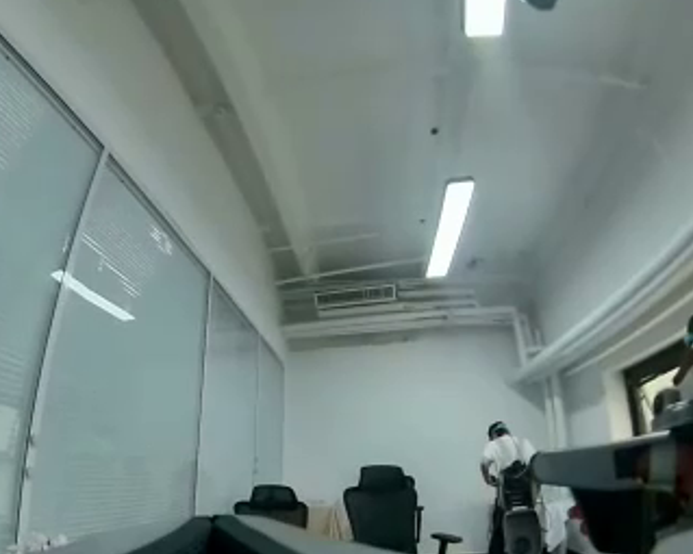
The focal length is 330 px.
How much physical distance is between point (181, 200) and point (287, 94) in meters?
1.128

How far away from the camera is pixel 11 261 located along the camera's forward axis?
24.15 inches

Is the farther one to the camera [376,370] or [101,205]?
[376,370]

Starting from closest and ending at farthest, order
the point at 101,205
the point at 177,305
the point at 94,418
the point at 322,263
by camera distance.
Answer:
the point at 94,418, the point at 101,205, the point at 177,305, the point at 322,263

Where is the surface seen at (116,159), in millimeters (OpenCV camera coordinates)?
(-933, -575, 1202)

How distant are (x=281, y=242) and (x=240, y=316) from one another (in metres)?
1.358

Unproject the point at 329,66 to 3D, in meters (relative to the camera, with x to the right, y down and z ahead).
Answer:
(-0.028, -1.410, 2.190)

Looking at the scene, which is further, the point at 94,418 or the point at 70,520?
the point at 94,418

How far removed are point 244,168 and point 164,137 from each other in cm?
113.6

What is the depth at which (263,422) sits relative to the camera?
9.021ft

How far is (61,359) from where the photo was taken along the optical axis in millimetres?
724

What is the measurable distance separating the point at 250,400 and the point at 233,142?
6.978ft

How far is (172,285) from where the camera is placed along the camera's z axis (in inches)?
60.15

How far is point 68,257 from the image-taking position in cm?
84.3

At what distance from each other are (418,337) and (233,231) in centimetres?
272.8

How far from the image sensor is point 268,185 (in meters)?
2.749

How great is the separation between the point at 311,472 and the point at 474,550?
6.605 ft

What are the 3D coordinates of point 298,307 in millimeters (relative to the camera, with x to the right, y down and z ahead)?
(-594, 378, 4239)

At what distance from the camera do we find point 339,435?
3586 millimetres

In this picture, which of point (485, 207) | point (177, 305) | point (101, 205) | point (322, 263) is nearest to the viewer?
point (101, 205)

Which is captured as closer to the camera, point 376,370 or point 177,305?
point 177,305

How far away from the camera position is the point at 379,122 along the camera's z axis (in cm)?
260.5

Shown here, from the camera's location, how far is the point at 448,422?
3713mm
